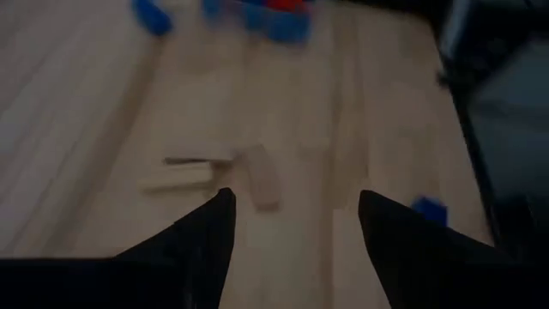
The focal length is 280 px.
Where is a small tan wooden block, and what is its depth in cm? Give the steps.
Location: (180, 176)
Edges: (139, 181), (212, 172)
Span in pixels = √((212 - 139)² + (181 - 172)²) = 74 px
Physical span ≈ 7.5 cm
Depth = focal length × physical span / span in pixels = 280 × 7.5 / 74 = 28.4 cm
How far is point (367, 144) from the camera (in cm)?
37.1
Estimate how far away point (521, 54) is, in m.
0.57
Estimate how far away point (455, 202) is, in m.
0.34
